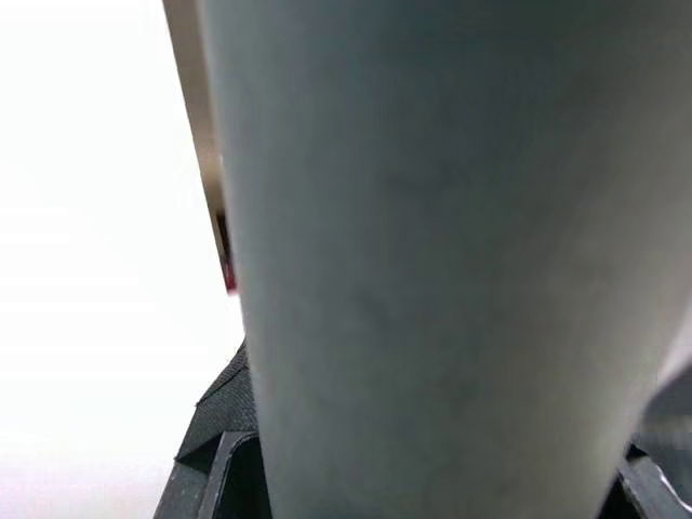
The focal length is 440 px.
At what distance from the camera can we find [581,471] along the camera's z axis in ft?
0.202

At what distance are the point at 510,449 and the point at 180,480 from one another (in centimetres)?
4.9

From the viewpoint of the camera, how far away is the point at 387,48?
3.8 cm

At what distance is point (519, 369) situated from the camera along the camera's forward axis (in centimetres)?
4.7

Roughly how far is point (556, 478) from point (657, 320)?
0.028m

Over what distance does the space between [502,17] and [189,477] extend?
0.073 m

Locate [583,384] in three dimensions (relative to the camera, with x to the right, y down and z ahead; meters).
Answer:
(0.027, 0.015, 0.049)

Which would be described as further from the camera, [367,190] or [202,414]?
[202,414]

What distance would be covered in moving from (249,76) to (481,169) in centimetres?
2.4

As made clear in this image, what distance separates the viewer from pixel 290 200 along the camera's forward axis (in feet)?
0.142

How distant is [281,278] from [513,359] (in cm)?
2.7

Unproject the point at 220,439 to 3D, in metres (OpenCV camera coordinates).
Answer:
(-0.020, 0.029, 0.068)

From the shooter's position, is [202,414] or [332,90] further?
[202,414]

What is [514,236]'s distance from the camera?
41 millimetres

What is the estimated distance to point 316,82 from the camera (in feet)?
0.127

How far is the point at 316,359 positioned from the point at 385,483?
21 millimetres

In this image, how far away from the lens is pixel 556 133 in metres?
0.043

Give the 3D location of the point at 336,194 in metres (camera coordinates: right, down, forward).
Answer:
(-0.001, -0.006, 0.041)

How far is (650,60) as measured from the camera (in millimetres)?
39

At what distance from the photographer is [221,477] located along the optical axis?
0.204 feet
